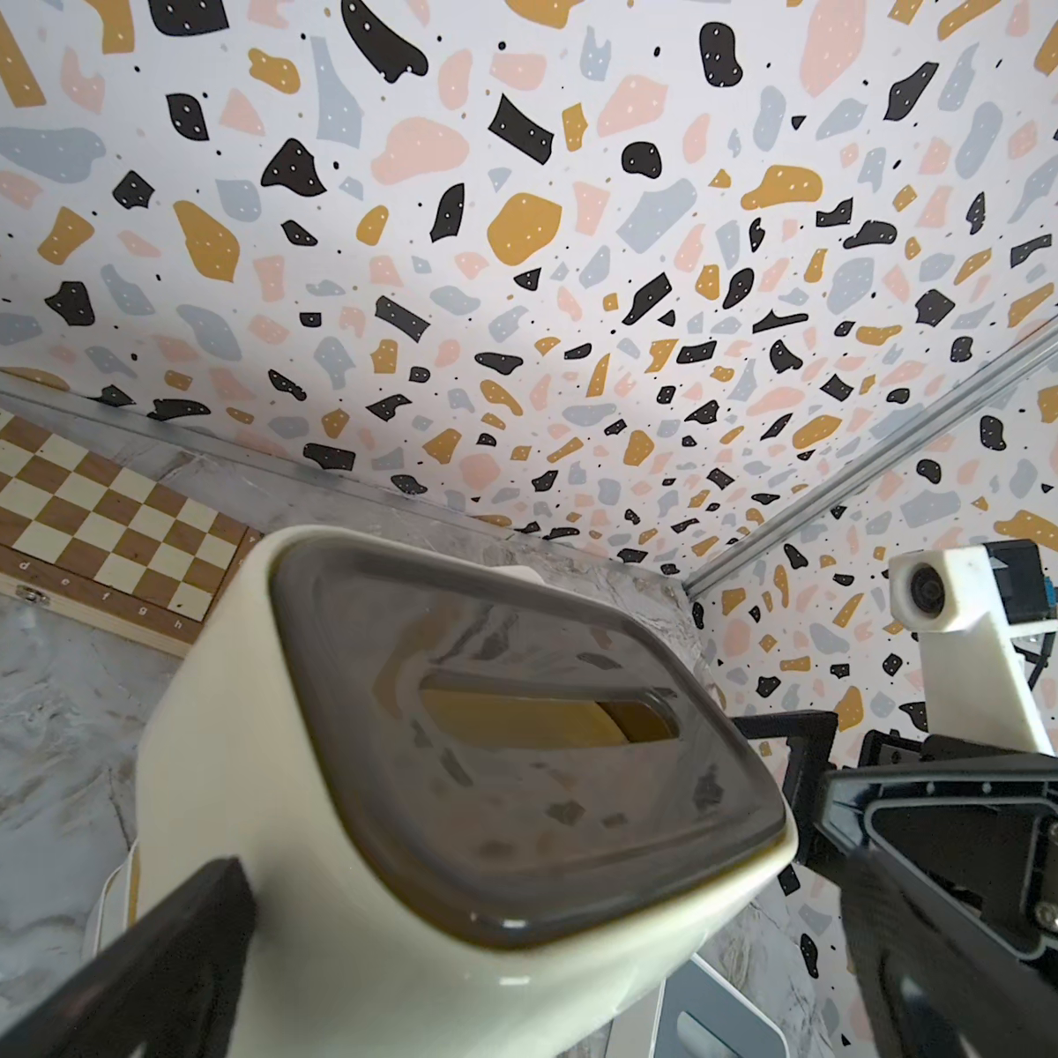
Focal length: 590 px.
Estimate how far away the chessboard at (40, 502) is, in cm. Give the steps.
True span ≈ 12.5 cm
Endpoints: (7, 593), (64, 438)
Span in pixels = sqrt((64 - 7)^2 + (593 - 438)^2) = 165 px
Distance = focal length * true span / span in pixels = 590 * 12.5 / 165 = 44.7 cm
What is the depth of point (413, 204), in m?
0.478
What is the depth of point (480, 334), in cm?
59.1
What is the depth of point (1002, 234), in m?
0.613
